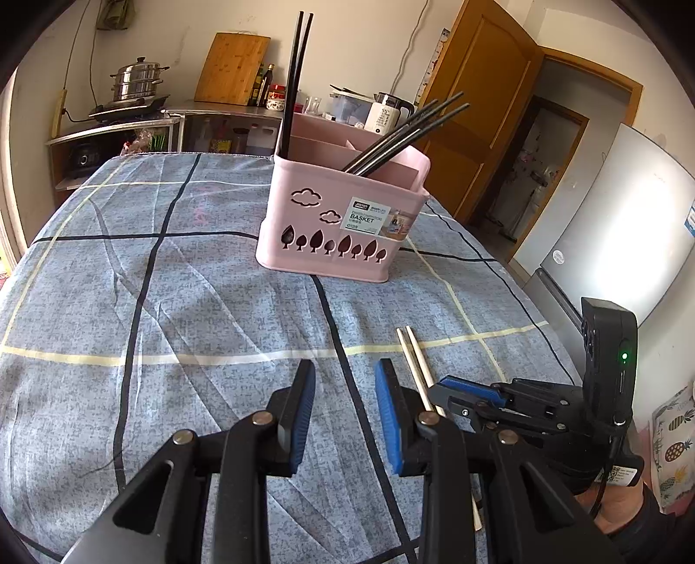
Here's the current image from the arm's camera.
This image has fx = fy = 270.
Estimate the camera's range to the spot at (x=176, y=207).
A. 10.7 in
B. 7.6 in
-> A
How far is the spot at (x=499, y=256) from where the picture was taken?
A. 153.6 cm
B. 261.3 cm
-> B
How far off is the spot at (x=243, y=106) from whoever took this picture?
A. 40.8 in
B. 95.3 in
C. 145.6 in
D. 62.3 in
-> A
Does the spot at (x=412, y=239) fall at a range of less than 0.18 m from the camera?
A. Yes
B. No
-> B
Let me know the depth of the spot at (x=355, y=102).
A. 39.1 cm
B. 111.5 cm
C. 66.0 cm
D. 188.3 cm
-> B
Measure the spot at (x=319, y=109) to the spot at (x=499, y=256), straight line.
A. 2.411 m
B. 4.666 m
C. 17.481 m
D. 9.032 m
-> A
